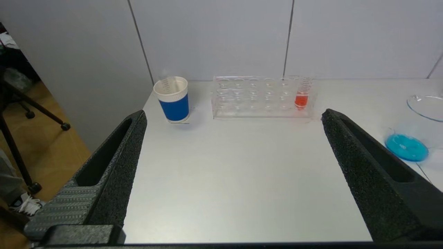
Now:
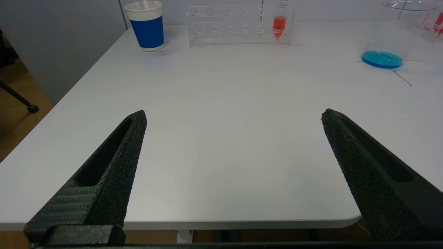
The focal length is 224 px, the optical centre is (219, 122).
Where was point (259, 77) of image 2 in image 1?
[280, 170]
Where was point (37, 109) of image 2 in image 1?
[69, 127]
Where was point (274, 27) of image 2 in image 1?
[297, 103]
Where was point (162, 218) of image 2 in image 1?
out of view
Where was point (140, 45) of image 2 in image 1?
[167, 118]
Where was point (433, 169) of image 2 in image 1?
out of view
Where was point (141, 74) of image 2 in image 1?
[168, 157]
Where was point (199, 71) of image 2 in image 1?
[222, 156]
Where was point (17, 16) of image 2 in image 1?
[58, 71]
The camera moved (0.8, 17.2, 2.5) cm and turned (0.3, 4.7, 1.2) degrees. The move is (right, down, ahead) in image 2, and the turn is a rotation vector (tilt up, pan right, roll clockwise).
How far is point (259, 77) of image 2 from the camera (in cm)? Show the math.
In image 1: (280, 170)
Lens distortion: small
Without the rotation = (280, 170) rotated by (-0.3, -4.7, -1.2) degrees = (262, 169)
Disparity in y = 169 - 77 = 92 px
Pixels from centre = 169 - 122 = 47 px
Depth = (focal length * move down - pixels from centre * move ahead) / disparity = (224 * 17.2 - 47 * 2.5) / 92 = (3852.8 - 117.5) / 92 = 3735.3 / 92 = 40.6 cm
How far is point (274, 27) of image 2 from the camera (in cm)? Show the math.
In image 1: (297, 103)
Lens distortion: small
Without the rotation = (297, 103) rotated by (-0.3, -4.7, -1.2) degrees = (277, 103)
Disparity in y = 103 - 27 = 76 px
Pixels from centre = 103 - 122 = -19 px
Depth = (focal length * move down - pixels from centre * move ahead) / disparity = (224 * 17.2 - (-19) * 2.5) / 76 = (3852.8 - (-47.5)) / 76 = 3900.3 / 76 = 51.3 cm
